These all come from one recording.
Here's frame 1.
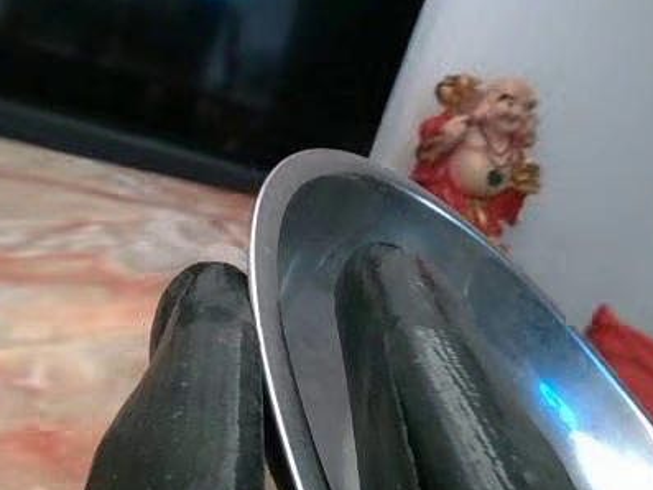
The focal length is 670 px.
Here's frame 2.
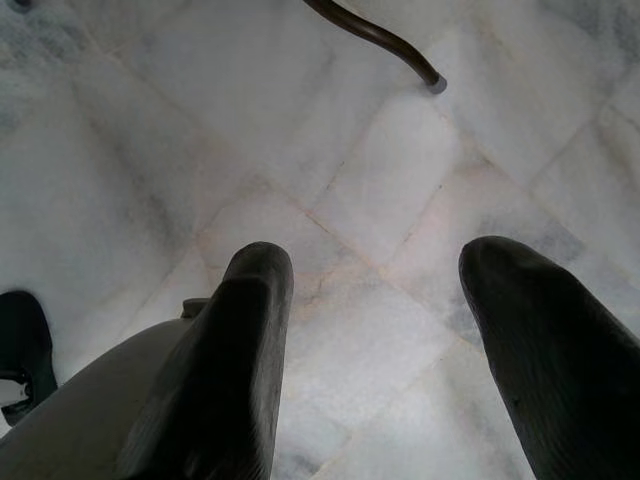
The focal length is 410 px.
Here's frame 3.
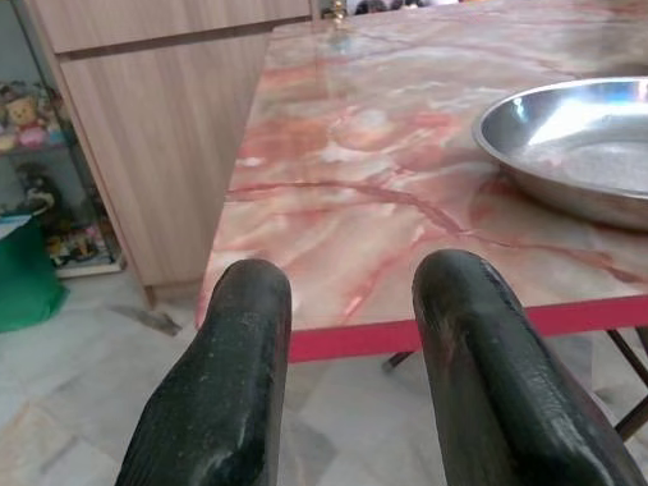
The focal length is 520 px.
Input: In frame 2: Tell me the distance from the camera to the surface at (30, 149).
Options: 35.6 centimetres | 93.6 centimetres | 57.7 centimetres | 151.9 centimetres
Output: 57.7 centimetres
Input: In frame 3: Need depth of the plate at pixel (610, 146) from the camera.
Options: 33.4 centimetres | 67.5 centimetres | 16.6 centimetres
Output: 33.4 centimetres
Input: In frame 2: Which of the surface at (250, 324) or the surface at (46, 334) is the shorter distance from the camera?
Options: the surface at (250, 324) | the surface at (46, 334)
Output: the surface at (250, 324)
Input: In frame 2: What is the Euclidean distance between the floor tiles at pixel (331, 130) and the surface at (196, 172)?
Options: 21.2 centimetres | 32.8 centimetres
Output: 21.2 centimetres
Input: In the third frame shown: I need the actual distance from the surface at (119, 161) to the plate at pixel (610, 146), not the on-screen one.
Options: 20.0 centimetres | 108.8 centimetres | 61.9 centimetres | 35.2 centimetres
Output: 108.8 centimetres
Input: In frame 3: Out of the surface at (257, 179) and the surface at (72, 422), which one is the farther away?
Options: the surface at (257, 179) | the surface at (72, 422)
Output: the surface at (72, 422)
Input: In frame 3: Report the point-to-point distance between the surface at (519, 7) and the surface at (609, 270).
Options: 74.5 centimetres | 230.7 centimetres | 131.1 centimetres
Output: 74.5 centimetres
